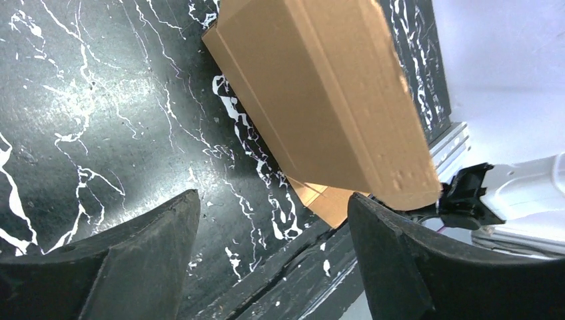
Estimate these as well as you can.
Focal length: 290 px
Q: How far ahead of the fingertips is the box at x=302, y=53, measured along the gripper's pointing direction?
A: 4.2 in
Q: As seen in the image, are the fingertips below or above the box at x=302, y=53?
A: Below
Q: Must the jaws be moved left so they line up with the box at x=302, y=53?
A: No
